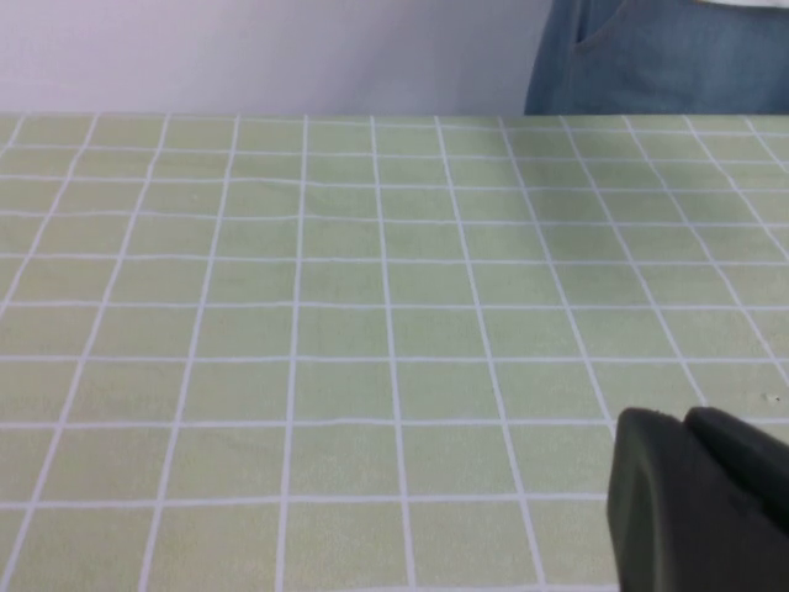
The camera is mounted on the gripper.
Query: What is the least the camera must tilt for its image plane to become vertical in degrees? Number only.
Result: 39
